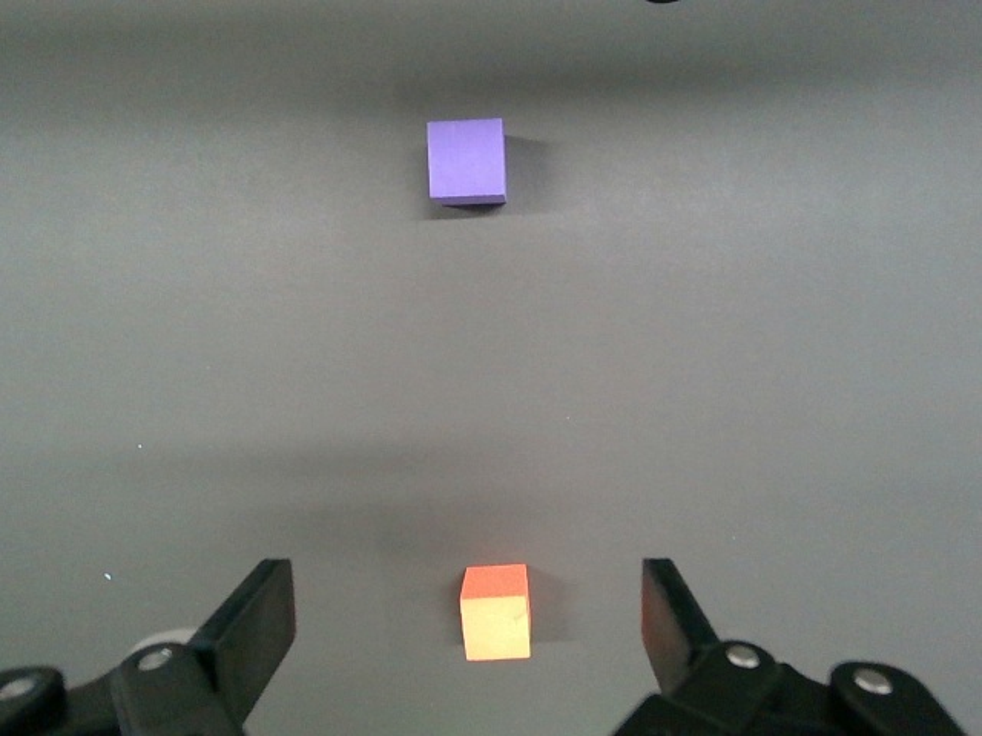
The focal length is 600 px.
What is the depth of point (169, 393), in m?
0.586
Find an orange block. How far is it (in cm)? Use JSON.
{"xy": [496, 612], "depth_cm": 54.9}
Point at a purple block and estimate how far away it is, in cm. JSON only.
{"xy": [465, 149], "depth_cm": 48.2}
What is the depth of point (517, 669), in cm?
61.5
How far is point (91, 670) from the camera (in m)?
0.642
